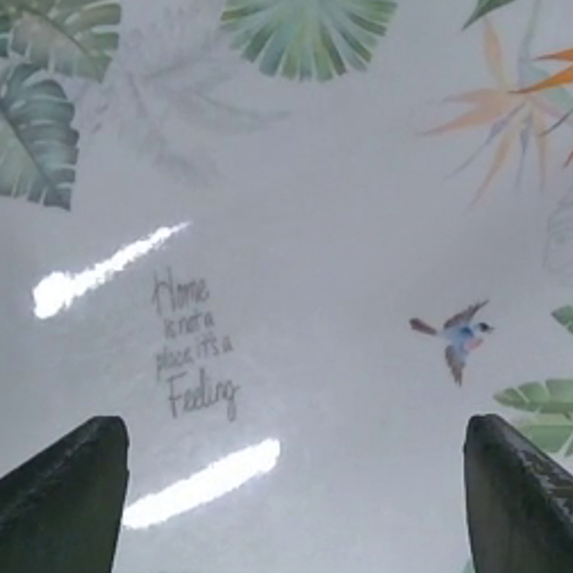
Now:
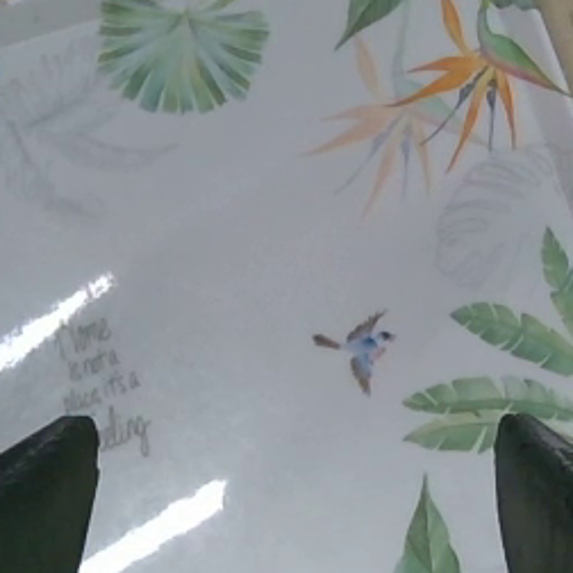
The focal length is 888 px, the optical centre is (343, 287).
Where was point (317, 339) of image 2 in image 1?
[413, 323]
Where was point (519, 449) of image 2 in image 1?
on the gripper
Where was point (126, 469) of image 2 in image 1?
[210, 432]
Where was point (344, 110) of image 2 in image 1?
[465, 92]
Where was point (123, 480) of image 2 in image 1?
[207, 443]
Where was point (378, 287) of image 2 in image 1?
[481, 277]
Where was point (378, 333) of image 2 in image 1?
[476, 323]
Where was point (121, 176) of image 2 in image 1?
[234, 138]
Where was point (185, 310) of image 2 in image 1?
[284, 279]
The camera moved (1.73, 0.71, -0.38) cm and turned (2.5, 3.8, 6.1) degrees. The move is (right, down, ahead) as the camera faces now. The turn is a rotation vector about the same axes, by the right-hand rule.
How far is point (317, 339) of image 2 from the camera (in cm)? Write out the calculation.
Same point in image 1: (413, 323)
Lens distortion: small
With the camera's turn undone = (413, 323) rotated by (-2.5, -3.8, -6.1) degrees = (360, 357)
Shift in x = 360 - 317 = 43 px
Pixels from centre = 360 - 343 = 17 px
Depth = (focal length * move right - pixels from centre * move ahead) / shift = (888 * 1.73 - 17 * (-0.38)) / 43 = (1536.24 - (-6.46)) / 43 = 1542.7 / 43 = 35.9 cm
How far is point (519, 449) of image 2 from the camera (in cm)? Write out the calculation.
Same point in image 1: it moves with the camera, so can't triangulate
Depth by eye: about 13.2 cm
